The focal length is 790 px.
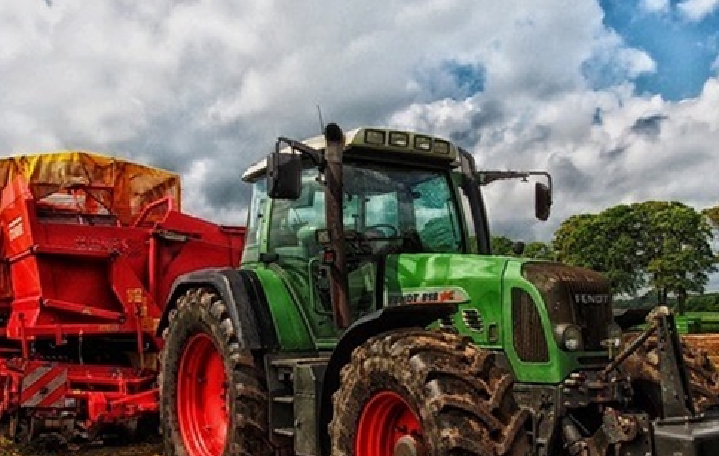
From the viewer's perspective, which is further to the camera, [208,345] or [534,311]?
[208,345]

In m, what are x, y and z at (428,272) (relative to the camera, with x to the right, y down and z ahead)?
(0.45, 0.29, 5.10)

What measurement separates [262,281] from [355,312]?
96 cm

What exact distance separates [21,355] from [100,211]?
6.63 feet

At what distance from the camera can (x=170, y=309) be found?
714cm

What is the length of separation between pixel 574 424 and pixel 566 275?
0.91 metres

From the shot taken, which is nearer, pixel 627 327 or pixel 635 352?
pixel 635 352

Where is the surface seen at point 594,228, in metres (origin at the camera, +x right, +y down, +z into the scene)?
(18.87, 0.00, 62.15)

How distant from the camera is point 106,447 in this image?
8278 millimetres

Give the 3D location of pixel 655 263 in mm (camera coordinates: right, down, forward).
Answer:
(20926, 2511, 54405)

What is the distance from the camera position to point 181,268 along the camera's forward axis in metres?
9.26

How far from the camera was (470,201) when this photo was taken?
6049mm

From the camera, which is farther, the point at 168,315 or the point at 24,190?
the point at 24,190

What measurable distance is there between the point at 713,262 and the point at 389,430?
53535mm

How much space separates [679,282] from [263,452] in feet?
172

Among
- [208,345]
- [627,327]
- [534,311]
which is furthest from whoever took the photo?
[208,345]

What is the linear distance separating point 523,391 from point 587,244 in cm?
6031

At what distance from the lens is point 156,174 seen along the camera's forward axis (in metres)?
10.8

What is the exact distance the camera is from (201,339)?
6.60 m

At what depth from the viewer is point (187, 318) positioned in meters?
6.55

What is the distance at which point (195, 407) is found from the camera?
671 centimetres

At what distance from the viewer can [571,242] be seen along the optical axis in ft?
210

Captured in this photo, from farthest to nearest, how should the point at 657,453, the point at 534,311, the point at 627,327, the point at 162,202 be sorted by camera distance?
the point at 162,202 > the point at 627,327 > the point at 534,311 > the point at 657,453
